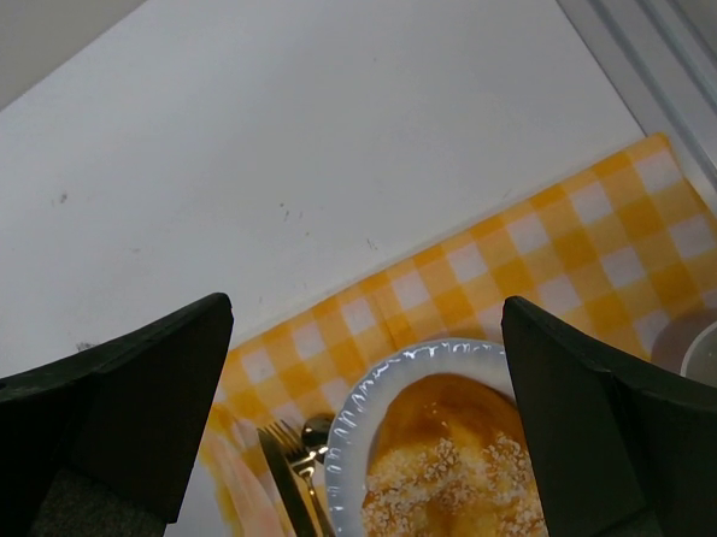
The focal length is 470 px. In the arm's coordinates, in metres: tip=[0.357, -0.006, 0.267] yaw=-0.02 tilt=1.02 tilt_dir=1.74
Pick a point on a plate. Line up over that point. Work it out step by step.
Plate: at (475, 359)
Where the gripper would land: (468, 303)
Offset right in the picture ≈ 0.008 m
Offset up in the picture ≈ -0.041 m
Picture right, in the arm's axes = (cos(yaw), sin(yaw)) = (cos(-0.02), sin(-0.02)) = (1.000, -0.020)
Picture up, in the arm's axes = (-sin(yaw), cos(yaw)) = (0.020, 1.000)
Move = offset right * picture right + offset up * picture up = 0.008 * (1.000, -0.020) + (-0.041) * (0.020, 1.000) = (0.007, -0.041) m
New position = tip + move = (0.357, -0.006) + (0.007, -0.041) = (0.364, -0.047) m
Length of the move = sqrt(0.007^2 + (-0.041)^2) = 0.042 m
Lined up already (within 0.02 m)? 0.042 >= 0.02, so no
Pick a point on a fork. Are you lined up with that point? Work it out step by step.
Fork: at (301, 459)
Where the gripper would land: (468, 303)
Offset right in the picture ≈ -0.144 m
Offset up in the picture ≈ -0.134 m
Picture right, in the arm's axes = (cos(yaw), sin(yaw)) = (cos(-0.02), sin(-0.02)) = (1.000, -0.020)
Picture up, in the arm's axes = (-sin(yaw), cos(yaw)) = (0.020, 1.000)
Move = offset right * picture right + offset up * picture up = -0.144 * (1.000, -0.020) + (-0.134) * (0.020, 1.000) = (-0.147, -0.131) m
New position = tip + move = (0.357, -0.006) + (-0.147, -0.131) = (0.210, -0.137) m
Length of the move = sqrt((-0.147)^2 + (-0.131)^2) = 0.197 m
Lined up (within 0.02 m)? 0.197 >= 0.02, so no
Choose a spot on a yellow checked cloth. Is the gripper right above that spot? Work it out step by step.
Yellow checked cloth: at (617, 248)
Where the gripper would land: (468, 303)
Offset right in the picture ≈ 0.111 m
Offset up in the picture ≈ 0.040 m
Picture right, in the arm's axes = (cos(yaw), sin(yaw)) = (cos(-0.02), sin(-0.02)) = (1.000, -0.020)
Picture up, in the arm's axes = (-sin(yaw), cos(yaw)) = (0.020, 1.000)
Move = offset right * picture right + offset up * picture up = 0.111 * (1.000, -0.020) + 0.040 * (0.020, 1.000) = (0.112, 0.038) m
New position = tip + move = (0.357, -0.006) + (0.112, 0.038) = (0.469, 0.032) m
Length of the move = sqrt(0.112^2 + 0.038^2) = 0.118 m
Lined up (within 0.02 m)? 0.118 >= 0.02, so no
